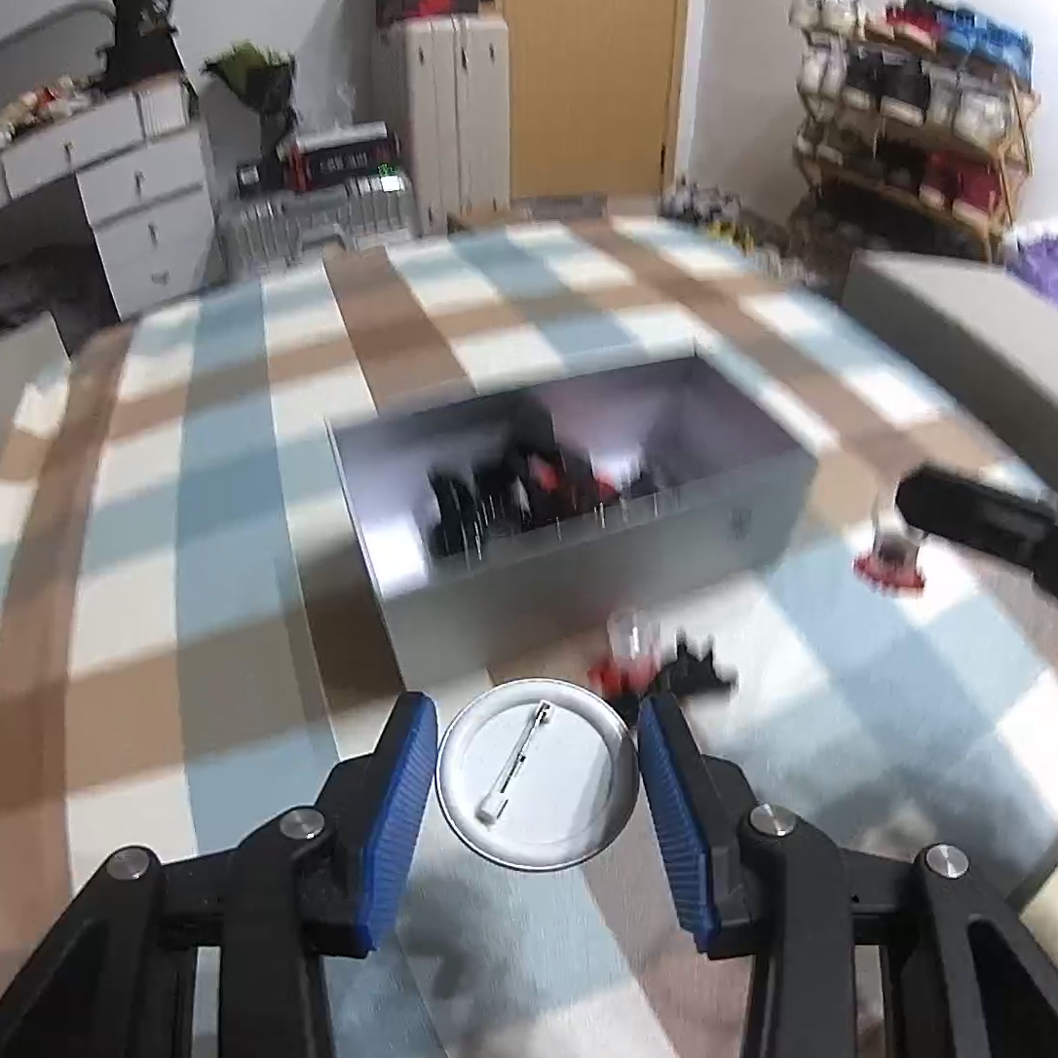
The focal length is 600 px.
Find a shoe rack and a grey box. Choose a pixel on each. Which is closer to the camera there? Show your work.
Shoe rack: pixel (819, 171), depth: about 136.4 cm
Grey box: pixel (679, 536), depth: about 21.5 cm
Comparison: 21.5 < 136.4
Closer to the camera: grey box
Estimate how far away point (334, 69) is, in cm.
134.6
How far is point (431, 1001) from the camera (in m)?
0.148
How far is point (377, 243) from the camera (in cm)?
125.7
